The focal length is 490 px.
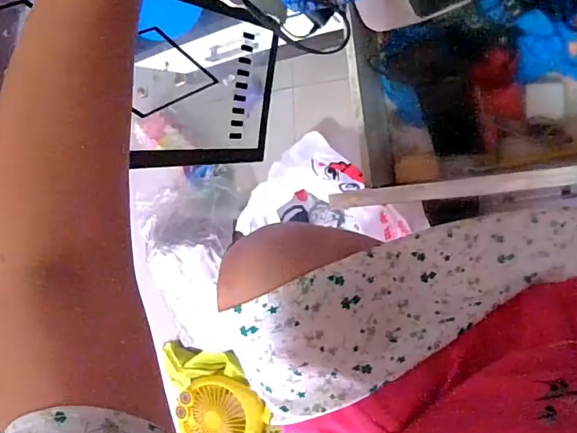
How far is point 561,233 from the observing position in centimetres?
41.7

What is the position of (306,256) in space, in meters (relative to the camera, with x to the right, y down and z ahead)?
(0.014, 0.032, 0.397)

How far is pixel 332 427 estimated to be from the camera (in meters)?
0.376

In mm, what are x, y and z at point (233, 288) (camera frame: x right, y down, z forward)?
(-45, 57, 388)

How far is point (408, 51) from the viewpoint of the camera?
57.2 cm

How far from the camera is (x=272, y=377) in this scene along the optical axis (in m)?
0.389

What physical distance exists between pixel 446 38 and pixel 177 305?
67.5 centimetres

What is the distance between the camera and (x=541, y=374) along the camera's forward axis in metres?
0.323

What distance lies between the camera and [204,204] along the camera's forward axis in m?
0.876

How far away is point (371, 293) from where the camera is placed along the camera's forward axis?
40.0 cm

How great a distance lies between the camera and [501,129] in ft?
1.822

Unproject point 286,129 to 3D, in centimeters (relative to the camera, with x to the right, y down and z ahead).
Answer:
(-0.5, -15.7, 89.1)

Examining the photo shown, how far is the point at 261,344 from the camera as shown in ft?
1.244
